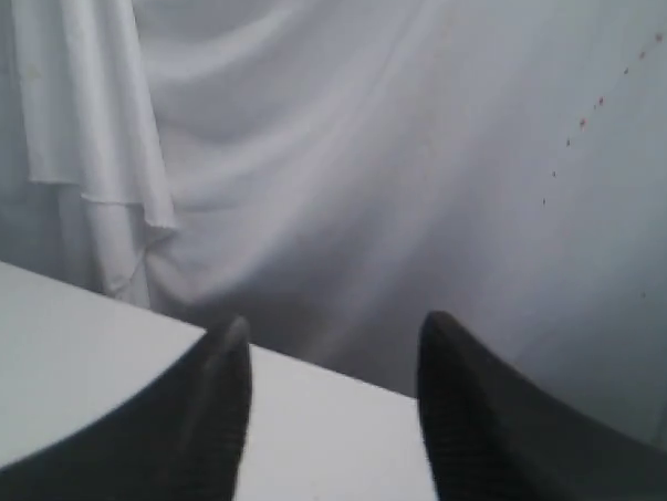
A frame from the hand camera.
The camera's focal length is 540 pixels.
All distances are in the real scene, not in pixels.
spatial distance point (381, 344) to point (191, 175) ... 385 mm
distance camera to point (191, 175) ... 836 mm
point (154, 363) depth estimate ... 574 mm
